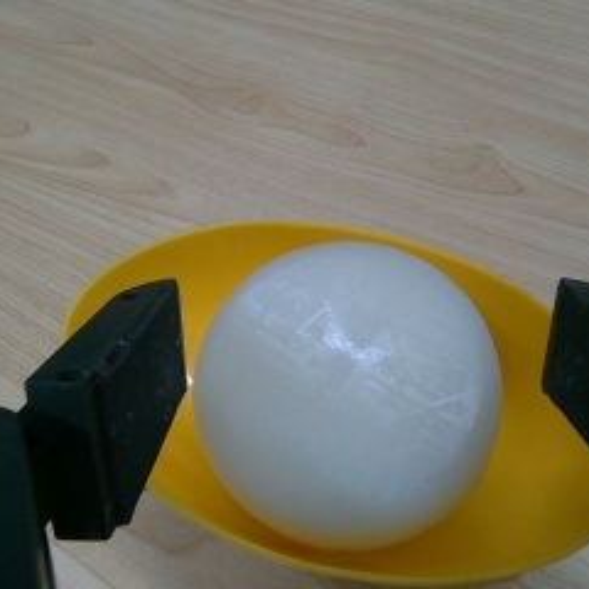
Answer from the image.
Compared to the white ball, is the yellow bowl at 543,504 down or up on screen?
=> down
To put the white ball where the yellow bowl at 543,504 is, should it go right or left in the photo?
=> right
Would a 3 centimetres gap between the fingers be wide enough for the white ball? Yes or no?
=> no
